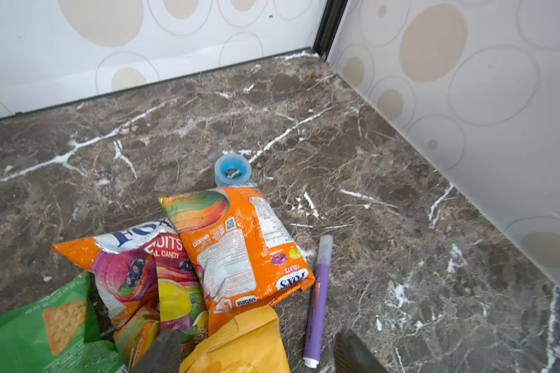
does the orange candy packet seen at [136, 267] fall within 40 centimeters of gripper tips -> Yes
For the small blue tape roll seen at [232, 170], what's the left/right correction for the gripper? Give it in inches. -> 1.1 inches to the left, more or less.
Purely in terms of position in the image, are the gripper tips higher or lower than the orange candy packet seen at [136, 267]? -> The gripper tips are lower in the image.
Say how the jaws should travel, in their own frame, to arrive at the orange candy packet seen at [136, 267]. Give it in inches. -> The TCP reaches the orange candy packet seen at [136, 267] after a tool-frame translation of 4.0 inches to the left, 2.0 inches down and 4.2 inches forward.
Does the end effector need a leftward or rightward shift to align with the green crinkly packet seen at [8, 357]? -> Left.
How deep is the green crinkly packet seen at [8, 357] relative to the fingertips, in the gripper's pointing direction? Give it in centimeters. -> About 5.3 centimeters.
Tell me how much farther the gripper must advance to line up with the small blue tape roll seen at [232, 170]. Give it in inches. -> About 9.9 inches.
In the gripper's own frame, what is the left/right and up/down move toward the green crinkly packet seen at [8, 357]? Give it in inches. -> Move the gripper 7.1 inches to the left and 3.3 inches down.
